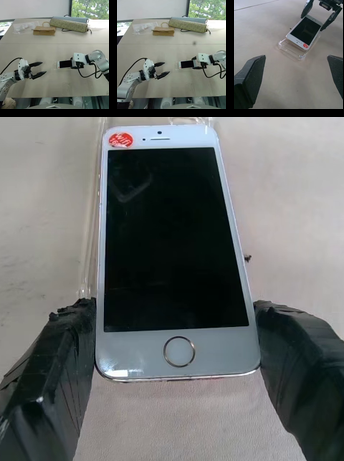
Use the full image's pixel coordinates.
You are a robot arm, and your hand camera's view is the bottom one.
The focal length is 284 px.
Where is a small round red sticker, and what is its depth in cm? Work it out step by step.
Location: (121, 139)
Endpoints: (108, 139), (133, 139)
Span in pixels = 133 − 108 = 25 px
Actual span ≈ 1.2 cm
Distance from the camera = focal length × actual span ÷ span in pixels = 284 × 1.2 ÷ 25 = 13.6 cm
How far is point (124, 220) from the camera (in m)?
0.114
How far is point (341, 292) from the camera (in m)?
0.131
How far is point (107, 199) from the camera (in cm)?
12.0
